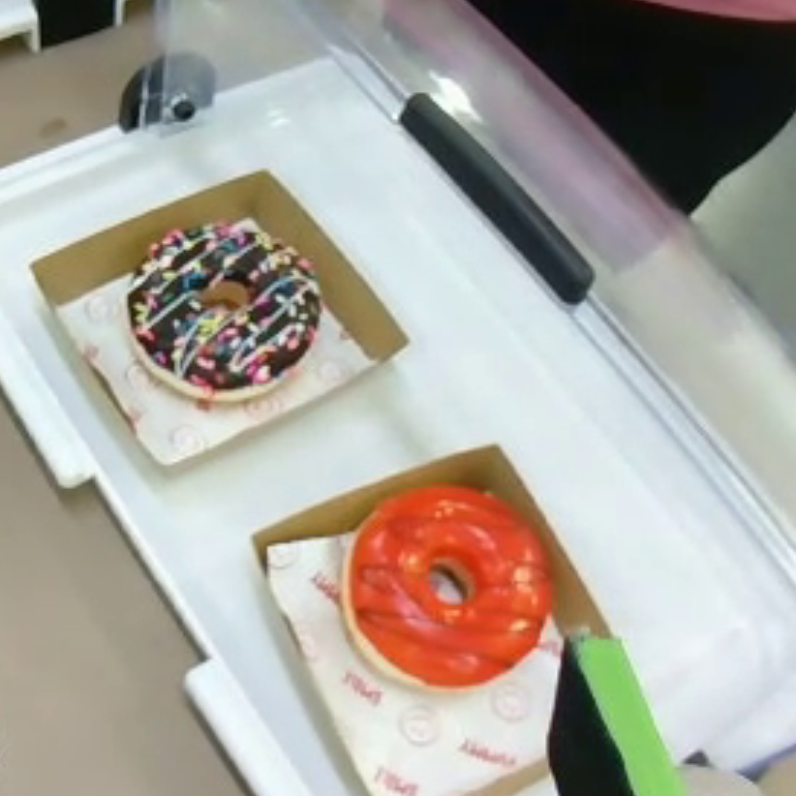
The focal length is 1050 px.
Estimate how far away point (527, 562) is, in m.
0.444
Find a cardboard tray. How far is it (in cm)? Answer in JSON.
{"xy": [106, 254], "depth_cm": 52.2}
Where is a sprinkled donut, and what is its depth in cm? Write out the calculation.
Position in the image: (222, 297)
Edges: (129, 312), (321, 312)
Size in pixels = 321 − 129 = 192 px
True size ≈ 9.1 cm
Depth = focal length × true size ÷ size in pixels = 1050 × 9.1 ÷ 192 = 49.8 cm
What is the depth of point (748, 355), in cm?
33.7
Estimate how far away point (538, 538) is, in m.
0.462
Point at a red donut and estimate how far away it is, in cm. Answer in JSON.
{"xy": [448, 597], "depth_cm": 44.4}
